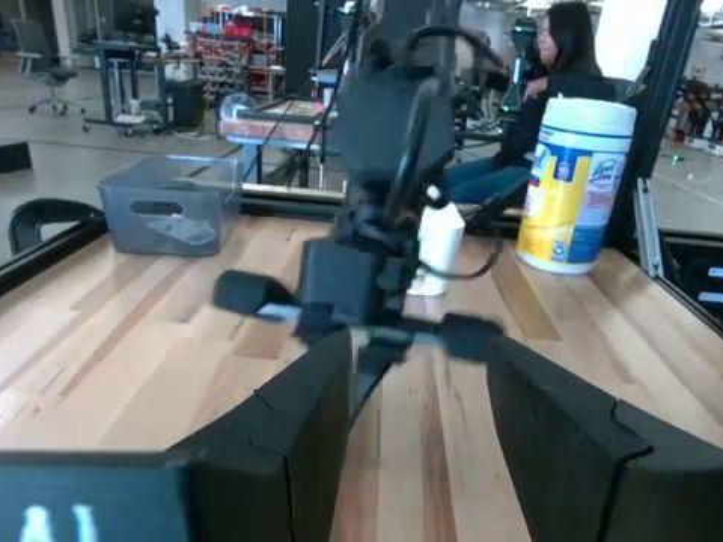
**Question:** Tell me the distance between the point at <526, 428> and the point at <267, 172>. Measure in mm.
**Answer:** 2021 mm

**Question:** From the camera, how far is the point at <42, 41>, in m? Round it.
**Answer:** 4.81 m

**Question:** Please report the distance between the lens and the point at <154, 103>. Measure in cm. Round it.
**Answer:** 473 cm

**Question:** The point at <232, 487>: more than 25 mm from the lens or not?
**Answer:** yes

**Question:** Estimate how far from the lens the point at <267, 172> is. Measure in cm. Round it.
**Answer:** 202 cm

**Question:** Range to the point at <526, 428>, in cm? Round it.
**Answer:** 8 cm

